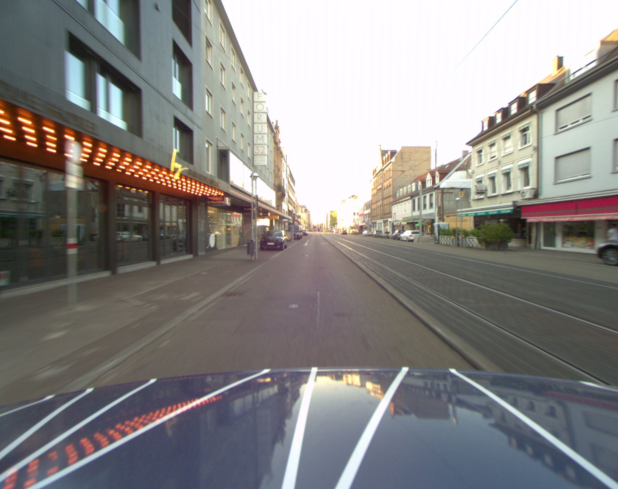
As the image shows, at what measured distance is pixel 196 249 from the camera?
1472 centimetres

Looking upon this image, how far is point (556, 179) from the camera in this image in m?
17.9

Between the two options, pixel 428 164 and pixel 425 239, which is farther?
pixel 428 164

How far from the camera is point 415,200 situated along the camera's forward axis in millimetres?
44060

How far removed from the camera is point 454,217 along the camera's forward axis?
31.4 m

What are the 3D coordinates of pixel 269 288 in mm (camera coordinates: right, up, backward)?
(-1155, -1265, -7941)

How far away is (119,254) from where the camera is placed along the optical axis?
33.5 ft

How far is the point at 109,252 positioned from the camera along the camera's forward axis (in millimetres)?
8674

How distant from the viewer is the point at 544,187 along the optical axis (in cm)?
1882

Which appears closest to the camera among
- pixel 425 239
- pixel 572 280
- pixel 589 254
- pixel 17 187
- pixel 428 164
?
pixel 17 187

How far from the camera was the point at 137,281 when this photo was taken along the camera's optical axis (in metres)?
8.69

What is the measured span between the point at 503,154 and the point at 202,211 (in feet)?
82.0

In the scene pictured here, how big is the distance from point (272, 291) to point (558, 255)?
17800 millimetres

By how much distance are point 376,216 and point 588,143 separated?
5761cm

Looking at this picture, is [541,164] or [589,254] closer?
[589,254]

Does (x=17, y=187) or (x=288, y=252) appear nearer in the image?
(x=17, y=187)

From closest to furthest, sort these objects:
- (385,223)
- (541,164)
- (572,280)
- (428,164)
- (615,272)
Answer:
(572,280), (615,272), (541,164), (428,164), (385,223)

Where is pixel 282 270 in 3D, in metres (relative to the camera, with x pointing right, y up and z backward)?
(-1.13, -1.06, -11.24)

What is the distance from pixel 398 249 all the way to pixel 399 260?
6.53 metres

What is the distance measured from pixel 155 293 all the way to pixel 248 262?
6.34m

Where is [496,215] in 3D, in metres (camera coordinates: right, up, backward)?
(17.16, 2.67, -24.11)

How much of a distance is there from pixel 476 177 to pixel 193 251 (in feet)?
90.0

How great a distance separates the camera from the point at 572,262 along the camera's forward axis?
1274 cm
